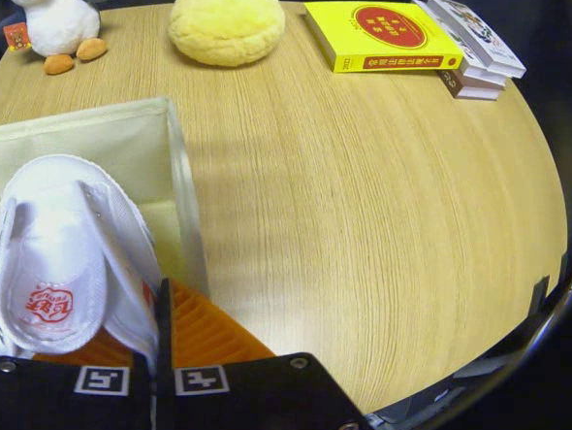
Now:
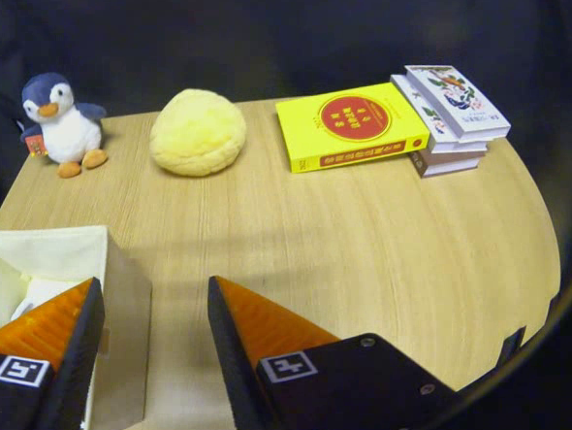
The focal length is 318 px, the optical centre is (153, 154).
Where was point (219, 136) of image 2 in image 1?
[263, 18]
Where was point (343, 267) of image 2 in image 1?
[406, 178]
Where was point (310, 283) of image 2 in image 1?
[379, 196]
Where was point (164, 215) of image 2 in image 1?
[194, 113]
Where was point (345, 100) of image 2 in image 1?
[377, 10]
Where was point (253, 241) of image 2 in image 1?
[310, 144]
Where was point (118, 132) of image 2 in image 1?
[117, 23]
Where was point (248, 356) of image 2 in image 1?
on the gripper
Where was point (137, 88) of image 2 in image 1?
out of view
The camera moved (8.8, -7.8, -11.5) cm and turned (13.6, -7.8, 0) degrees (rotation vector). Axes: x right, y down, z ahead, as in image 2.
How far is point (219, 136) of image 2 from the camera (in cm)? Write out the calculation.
Match in image 1: (263, 18)
Lens distortion: too large to triangulate
Estimated depth ≈ 49.6 cm
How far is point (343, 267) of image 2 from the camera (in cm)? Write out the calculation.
Match in image 1: (406, 178)
Lens distortion: too large to triangulate
Estimated depth ≈ 35.5 cm
